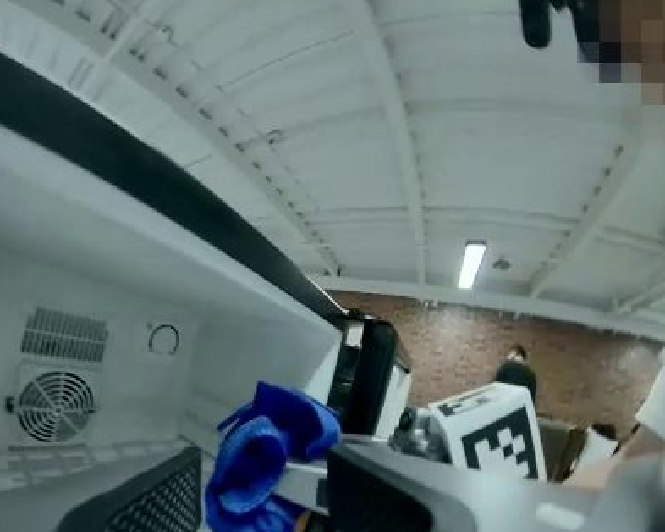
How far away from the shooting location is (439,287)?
3925mm

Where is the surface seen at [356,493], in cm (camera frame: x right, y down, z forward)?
(1.5, 8.6, 7.7)

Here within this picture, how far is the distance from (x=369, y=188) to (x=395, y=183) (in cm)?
26.4

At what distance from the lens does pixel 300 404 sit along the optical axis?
148 millimetres

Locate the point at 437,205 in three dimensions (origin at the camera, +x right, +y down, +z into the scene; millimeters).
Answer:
(1074, -623, 2688)

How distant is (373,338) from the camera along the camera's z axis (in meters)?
0.271

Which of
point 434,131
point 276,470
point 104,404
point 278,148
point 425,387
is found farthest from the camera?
point 425,387

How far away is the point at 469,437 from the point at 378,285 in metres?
4.186

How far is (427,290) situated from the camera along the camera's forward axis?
395.6 centimetres

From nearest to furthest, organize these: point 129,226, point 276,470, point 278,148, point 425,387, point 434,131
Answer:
point 129,226
point 276,470
point 434,131
point 278,148
point 425,387

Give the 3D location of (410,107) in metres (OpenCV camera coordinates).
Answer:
(0.582, -1.113, 1.770)

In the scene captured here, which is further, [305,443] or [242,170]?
[242,170]

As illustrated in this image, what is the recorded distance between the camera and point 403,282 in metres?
4.213

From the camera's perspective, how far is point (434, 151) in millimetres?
2094

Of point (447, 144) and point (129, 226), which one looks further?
point (447, 144)

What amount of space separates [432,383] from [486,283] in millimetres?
1611

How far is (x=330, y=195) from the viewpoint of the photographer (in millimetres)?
2885

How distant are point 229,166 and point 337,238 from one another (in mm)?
1777

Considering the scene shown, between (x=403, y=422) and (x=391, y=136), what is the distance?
2205 mm

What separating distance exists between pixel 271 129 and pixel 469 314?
3476 millimetres

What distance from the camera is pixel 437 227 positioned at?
9.877 feet

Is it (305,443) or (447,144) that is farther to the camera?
(447,144)

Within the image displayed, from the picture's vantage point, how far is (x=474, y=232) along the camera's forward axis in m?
2.908
